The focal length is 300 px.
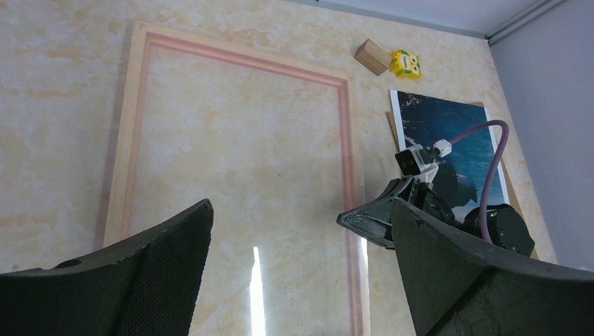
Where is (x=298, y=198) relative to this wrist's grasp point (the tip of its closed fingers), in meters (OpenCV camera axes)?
(-0.006, 0.025, 0.293)

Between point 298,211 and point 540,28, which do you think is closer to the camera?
point 298,211

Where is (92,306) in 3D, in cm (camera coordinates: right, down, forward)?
(-4.4, 2.9, 6.3)

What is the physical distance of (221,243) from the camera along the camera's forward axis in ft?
1.25

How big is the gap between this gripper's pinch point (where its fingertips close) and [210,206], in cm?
4.4

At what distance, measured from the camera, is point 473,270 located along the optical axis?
0.249 ft

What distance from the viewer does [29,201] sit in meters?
0.31

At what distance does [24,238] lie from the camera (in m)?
0.30

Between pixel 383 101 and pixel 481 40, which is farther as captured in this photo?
pixel 481 40

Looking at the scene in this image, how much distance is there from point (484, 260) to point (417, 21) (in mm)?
734

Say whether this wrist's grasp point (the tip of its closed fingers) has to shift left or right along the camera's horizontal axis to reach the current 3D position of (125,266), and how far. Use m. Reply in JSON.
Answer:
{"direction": "left", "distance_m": 0.044}

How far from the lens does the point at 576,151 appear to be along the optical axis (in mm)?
692

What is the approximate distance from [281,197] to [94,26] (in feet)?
1.07

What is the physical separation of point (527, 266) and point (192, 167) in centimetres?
37.3

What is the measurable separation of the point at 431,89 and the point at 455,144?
4.92 inches

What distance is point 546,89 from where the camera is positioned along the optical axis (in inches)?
28.88

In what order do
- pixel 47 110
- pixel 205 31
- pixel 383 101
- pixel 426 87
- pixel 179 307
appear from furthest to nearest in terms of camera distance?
pixel 426 87 > pixel 383 101 > pixel 205 31 > pixel 47 110 > pixel 179 307

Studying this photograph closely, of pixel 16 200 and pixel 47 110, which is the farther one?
pixel 47 110

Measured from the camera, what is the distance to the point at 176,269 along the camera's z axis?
105mm

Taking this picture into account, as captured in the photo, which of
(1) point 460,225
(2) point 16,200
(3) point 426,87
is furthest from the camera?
(3) point 426,87

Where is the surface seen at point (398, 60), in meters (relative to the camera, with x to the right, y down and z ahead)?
(0.188, -0.209, 0.585)

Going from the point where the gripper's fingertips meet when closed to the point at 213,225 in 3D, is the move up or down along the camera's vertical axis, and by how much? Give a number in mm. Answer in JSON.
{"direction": "down", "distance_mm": 53}

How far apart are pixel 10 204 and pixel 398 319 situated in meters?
0.51

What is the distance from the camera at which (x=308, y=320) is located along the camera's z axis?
405mm

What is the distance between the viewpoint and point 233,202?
40.0 centimetres

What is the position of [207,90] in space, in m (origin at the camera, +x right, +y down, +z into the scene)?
(-0.132, -0.108, 0.422)

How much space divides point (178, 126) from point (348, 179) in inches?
10.40
